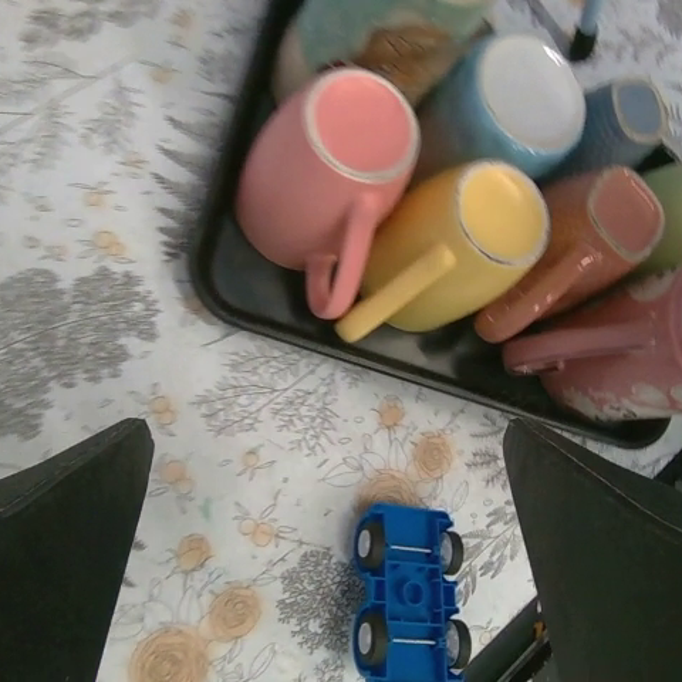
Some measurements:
Q1. Going by the picture, should the yellow mug at (463,233) be shifted right or left to make it less off-centre?
A1. Left.

Q2. Want the yellow mug at (463,233) closer to the image centre? Push it from which side, right or left?
A2. Right.

Q3. Counting everything to the gripper's right as seen by the camera, is the handle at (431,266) one of the things counted?
A3. Yes.

